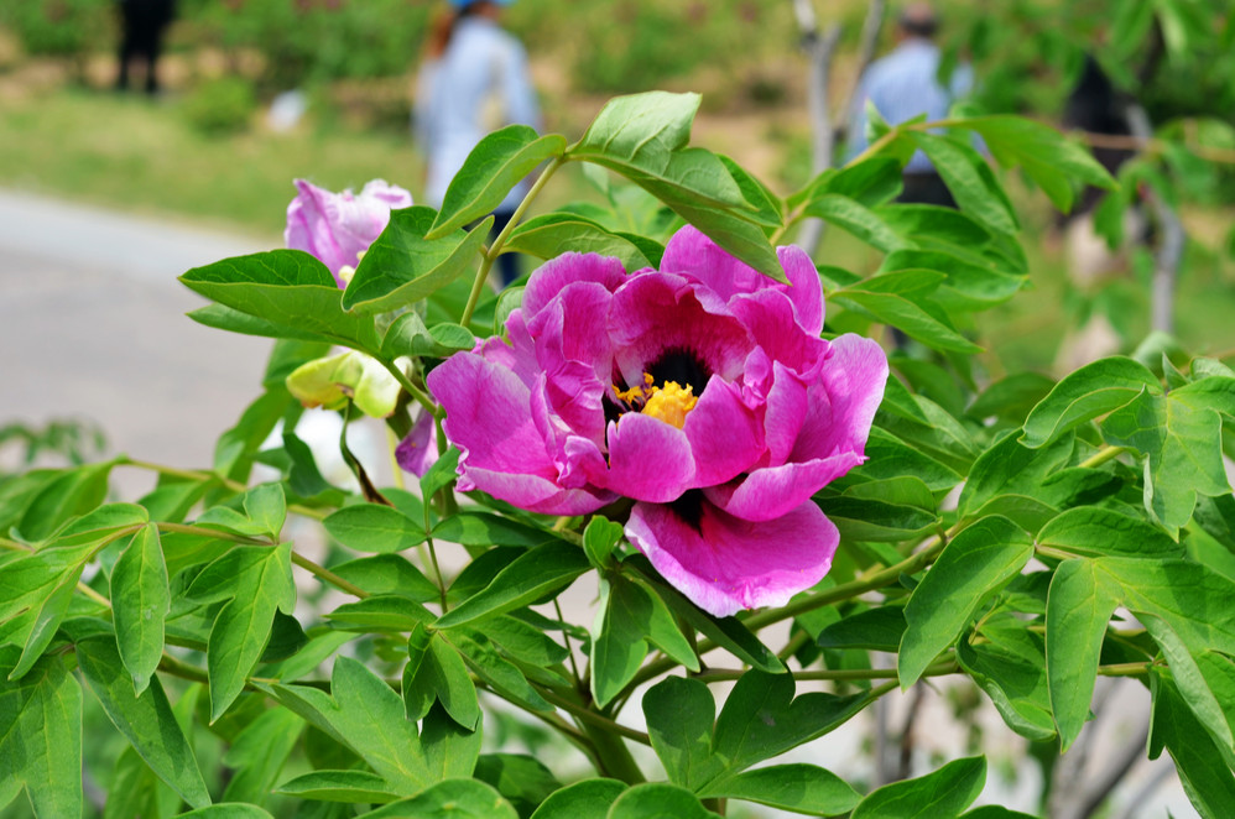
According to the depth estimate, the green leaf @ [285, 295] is 0.639 m from the camera.
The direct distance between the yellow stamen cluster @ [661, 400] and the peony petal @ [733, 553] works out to 0.071 m.
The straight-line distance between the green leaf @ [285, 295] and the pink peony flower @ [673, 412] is 0.144 m.
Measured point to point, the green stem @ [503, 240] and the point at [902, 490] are 0.164 m apart.
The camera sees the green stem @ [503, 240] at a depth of 0.669 m.
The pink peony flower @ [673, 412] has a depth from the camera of 0.680 m.
